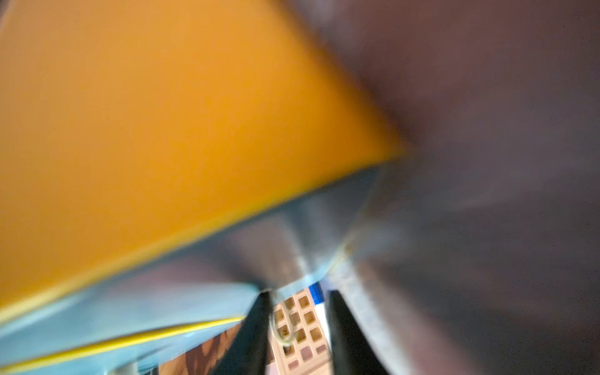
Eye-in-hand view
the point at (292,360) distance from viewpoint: 28.7 cm
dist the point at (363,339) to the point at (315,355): 27.9 cm
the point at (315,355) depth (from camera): 28.7 cm
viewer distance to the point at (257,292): 9.6 cm
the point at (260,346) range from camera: 7.5 cm
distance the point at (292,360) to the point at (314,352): 3.1 cm
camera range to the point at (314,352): 28.8 cm
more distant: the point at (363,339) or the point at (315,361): The point at (315,361)
